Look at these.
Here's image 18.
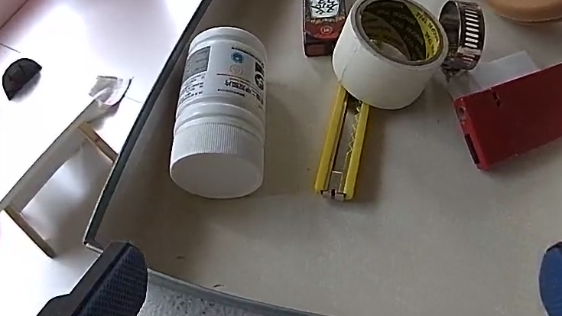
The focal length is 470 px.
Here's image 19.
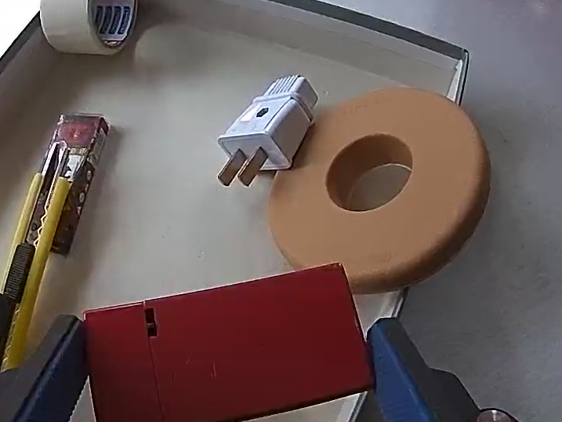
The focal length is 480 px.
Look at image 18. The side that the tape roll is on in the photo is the right.
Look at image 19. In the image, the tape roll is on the left.
